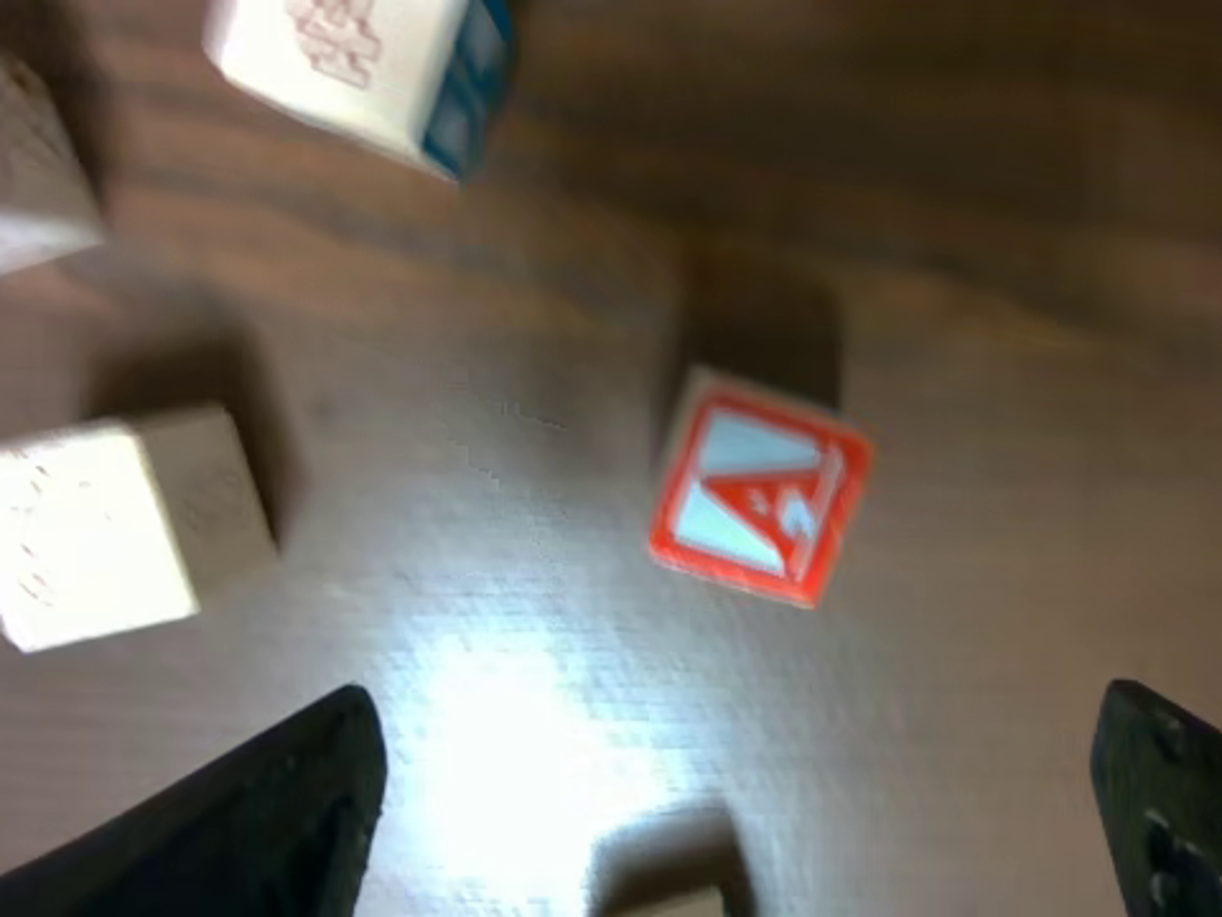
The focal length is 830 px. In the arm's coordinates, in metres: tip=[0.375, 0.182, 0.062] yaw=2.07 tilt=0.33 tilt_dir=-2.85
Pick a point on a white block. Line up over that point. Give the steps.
White block: pixel (110, 520)
Where the gripper would land: (699, 590)
Gap right in the picture ≈ -0.093 m
Gap up in the picture ≈ 0.020 m
Picture right, in the arm's axes = (cos(yaw), sin(yaw)) = (cos(2.07), sin(2.07)) = (-0.479, 0.878)
Picture up, in the arm's axes = (-sin(yaw), cos(yaw)) = (-0.878, -0.479)
Move = gap right * picture right + gap up * picture up = -0.093 * (-0.479, 0.878) + 0.020 * (-0.878, -0.479) = (0.027, -0.091) m
New position = tip + move = (0.375, 0.182) + (0.027, -0.091) = (0.402, 0.091) m
Distance to move = sqrt(0.027^2 + (-0.091)^2) = 0.095 m
Lined up before moving (within 0.02 m)? 0.095 >= 0.02, so no
